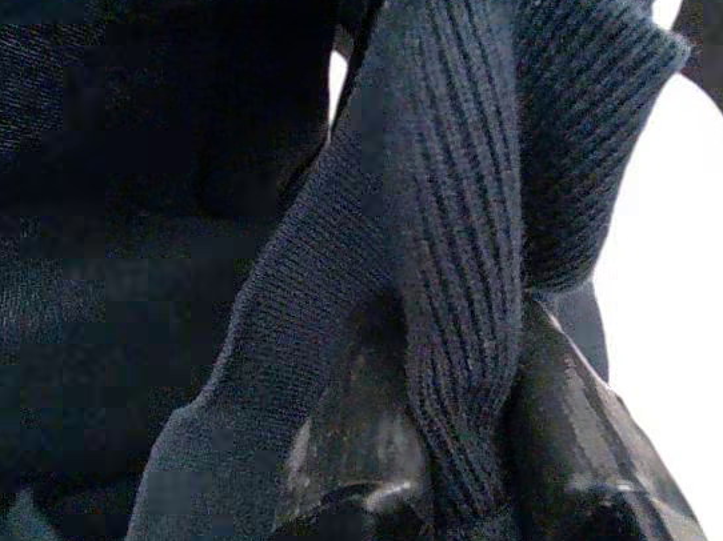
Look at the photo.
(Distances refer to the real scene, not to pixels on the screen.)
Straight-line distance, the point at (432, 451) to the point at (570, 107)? 43 mm
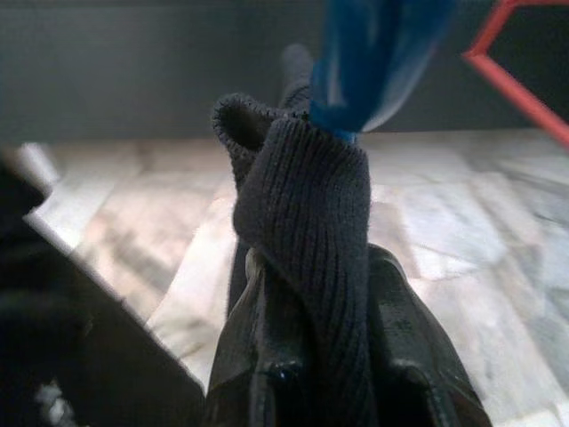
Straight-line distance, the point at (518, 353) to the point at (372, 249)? 948 mm
